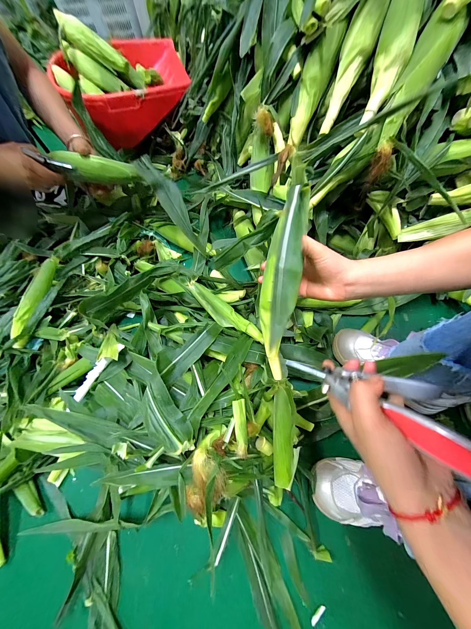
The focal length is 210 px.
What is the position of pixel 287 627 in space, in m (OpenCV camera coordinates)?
(0.081, 0.484, 0.329)

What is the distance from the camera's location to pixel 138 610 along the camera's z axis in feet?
1.132

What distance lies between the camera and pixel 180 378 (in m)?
0.402

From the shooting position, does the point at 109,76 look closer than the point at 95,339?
No

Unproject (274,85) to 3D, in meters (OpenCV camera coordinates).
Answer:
(0.082, -0.474, 0.440)

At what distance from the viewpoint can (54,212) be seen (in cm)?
69.1

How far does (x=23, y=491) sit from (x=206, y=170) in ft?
3.228

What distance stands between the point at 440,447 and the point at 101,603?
1.840ft

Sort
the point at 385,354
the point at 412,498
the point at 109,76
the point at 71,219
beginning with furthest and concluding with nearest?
1. the point at 109,76
2. the point at 71,219
3. the point at 385,354
4. the point at 412,498

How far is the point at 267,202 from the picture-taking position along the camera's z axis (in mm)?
494

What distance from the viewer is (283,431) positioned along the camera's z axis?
0.363 m

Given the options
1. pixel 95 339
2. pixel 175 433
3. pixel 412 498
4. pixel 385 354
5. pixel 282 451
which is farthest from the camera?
pixel 95 339

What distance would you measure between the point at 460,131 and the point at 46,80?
3.101 ft

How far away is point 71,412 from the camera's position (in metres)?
0.357

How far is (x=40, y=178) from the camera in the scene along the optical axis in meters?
0.484

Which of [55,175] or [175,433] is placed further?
[55,175]

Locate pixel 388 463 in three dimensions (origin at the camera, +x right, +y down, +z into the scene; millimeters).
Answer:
(121, 118, 169)

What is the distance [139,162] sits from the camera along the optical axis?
52.1 centimetres

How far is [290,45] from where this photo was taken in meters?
0.416

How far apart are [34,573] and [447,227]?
1079 mm

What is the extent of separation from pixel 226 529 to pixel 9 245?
85.1 cm

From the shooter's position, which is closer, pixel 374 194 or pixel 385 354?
pixel 385 354

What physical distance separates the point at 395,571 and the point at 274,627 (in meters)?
0.218
